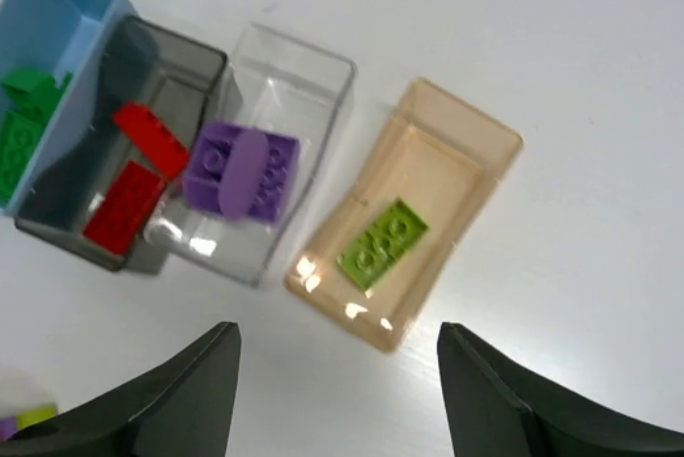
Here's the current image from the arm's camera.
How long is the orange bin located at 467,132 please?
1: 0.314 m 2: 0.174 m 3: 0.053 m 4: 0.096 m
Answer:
2: 0.174 m
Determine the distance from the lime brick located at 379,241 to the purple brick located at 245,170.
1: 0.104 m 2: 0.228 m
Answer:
1: 0.104 m
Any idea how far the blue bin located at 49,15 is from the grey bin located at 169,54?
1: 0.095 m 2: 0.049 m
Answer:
1: 0.095 m
